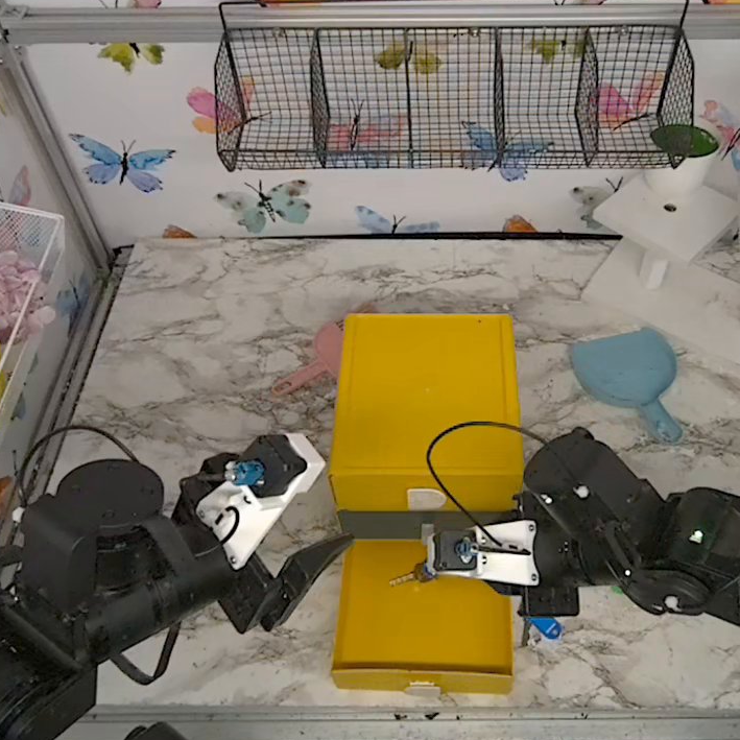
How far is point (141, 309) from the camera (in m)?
1.176
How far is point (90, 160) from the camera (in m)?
1.132
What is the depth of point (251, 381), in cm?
108.5
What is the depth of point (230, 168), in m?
0.962
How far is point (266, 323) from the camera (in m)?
1.154
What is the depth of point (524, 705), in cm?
82.5
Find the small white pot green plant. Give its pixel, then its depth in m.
(686, 152), 1.028 m
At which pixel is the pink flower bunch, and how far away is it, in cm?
(5, 288), 70.4 cm
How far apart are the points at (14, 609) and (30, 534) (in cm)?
6.5
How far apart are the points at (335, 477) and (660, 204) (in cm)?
60.1
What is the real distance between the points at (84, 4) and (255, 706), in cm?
83.5
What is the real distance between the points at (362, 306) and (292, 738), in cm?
58.0
